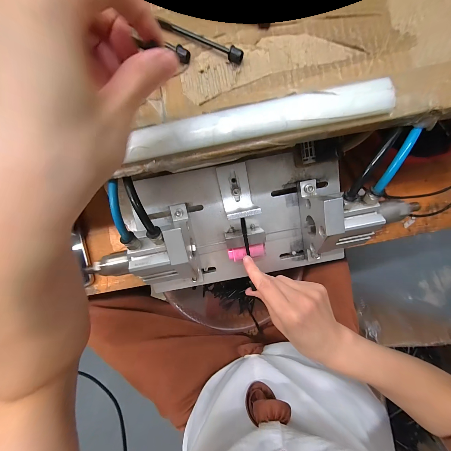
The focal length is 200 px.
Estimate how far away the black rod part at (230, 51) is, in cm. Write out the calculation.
Edges: (157, 18), (242, 60)
Real span ≈ 8.7 cm
Apparent span = √((242 - 157)² + (60 - 18)²) = 95 px
Distance from the camera = focal length · real span / apparent span = 200 · 8.7 / 95 = 18.3 cm
